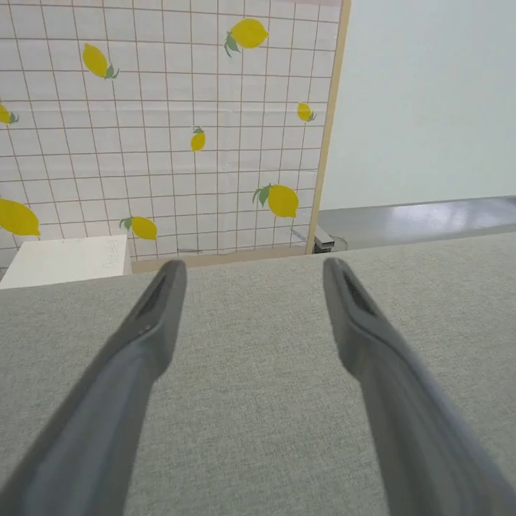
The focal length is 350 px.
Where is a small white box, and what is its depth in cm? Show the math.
Location: (52, 262)
Edges: (10, 265), (127, 253)
Apparent size = √((127 - 10)² + (265 - 253)²) = 118 px
True size ≈ 23.2 cm
Distance = focal length · true size / apparent size = 350 · 23.2 / 118 = 68.8 cm
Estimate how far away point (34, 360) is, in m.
0.235
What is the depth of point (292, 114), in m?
0.774
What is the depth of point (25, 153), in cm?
69.3
